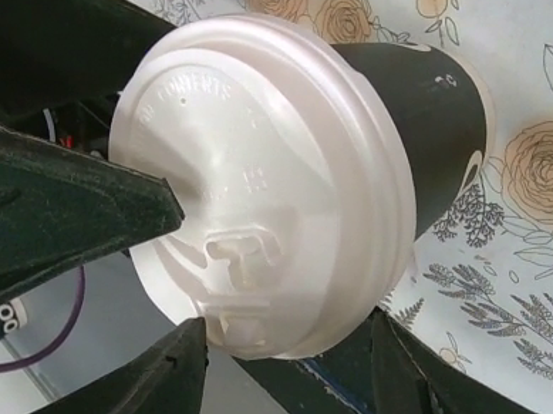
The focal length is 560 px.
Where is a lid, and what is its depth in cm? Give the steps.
Position in the image: (272, 144)
Opposite edges: (227, 17), (303, 355)
Apparent size = sqrt((303 - 227)^2 + (355 - 17)^2) = 346 px
True size ≈ 8.5 cm
Depth = focal length * true size / apparent size = 560 * 8.5 / 346 = 13.8 cm
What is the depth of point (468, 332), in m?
0.254
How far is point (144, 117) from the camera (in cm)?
14.5
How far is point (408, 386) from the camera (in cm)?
10.3
